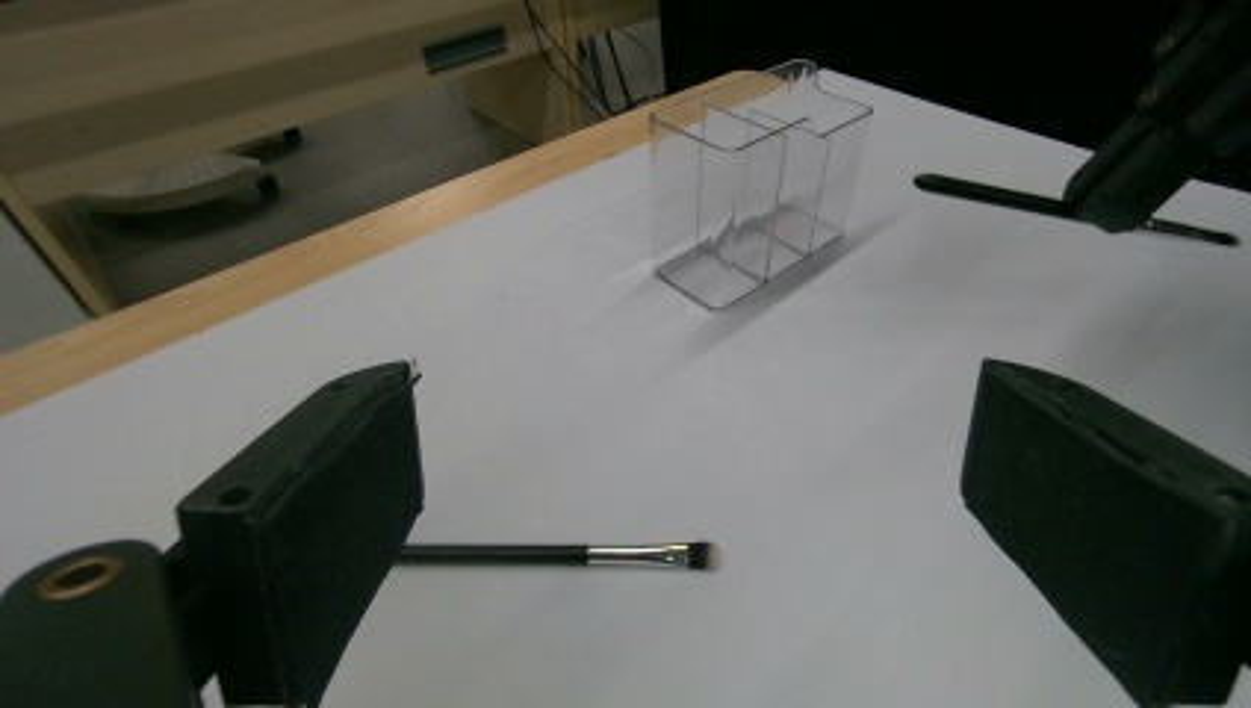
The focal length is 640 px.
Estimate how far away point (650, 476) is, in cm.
29.1
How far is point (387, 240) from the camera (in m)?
0.479
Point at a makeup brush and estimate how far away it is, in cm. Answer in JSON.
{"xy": [688, 556], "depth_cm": 25.9}
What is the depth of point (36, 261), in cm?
113.6
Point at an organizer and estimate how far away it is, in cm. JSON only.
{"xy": [756, 146], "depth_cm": 31.4}
